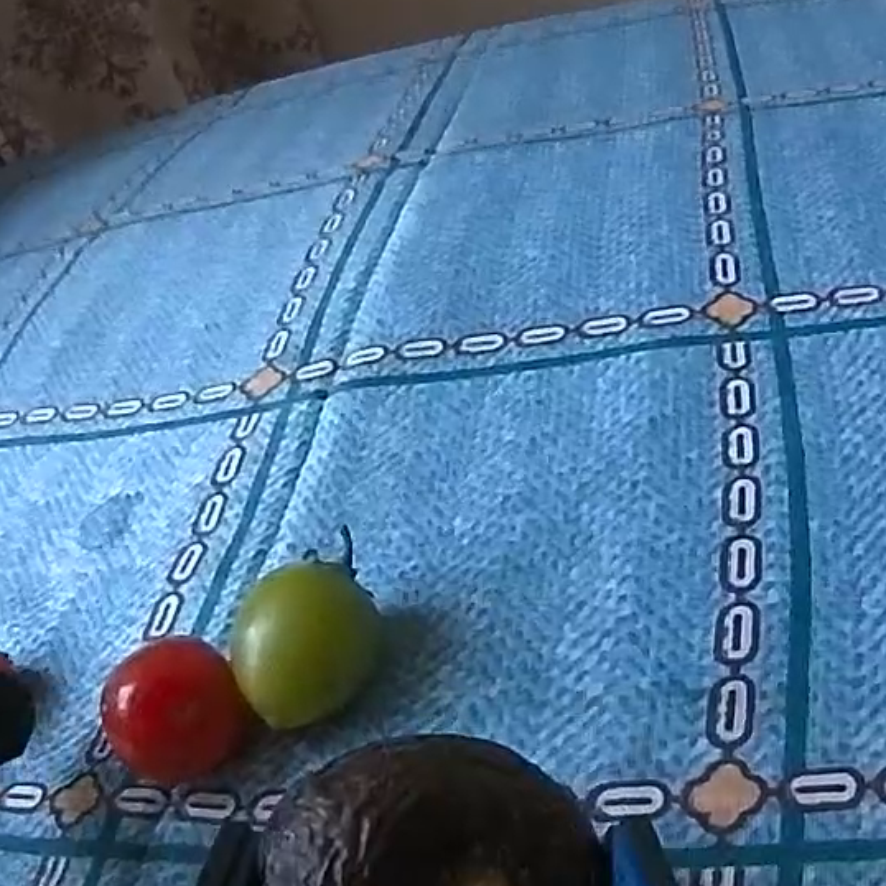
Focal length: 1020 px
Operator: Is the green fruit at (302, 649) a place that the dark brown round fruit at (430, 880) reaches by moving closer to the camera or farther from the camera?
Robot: farther
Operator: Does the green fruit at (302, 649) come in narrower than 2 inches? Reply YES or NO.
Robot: YES
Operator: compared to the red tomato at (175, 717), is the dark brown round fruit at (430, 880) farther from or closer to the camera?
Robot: closer
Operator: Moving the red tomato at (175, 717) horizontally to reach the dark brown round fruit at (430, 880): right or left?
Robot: right
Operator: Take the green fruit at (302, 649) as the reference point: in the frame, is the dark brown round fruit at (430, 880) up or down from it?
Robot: down
